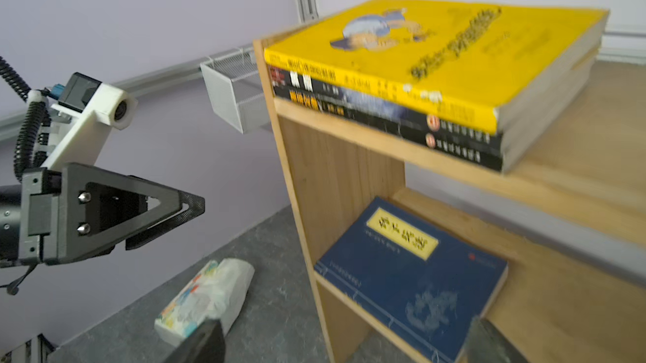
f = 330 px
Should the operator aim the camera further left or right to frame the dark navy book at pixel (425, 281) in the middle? right
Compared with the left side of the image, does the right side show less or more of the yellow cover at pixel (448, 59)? more
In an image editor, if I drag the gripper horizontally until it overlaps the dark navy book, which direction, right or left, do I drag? right
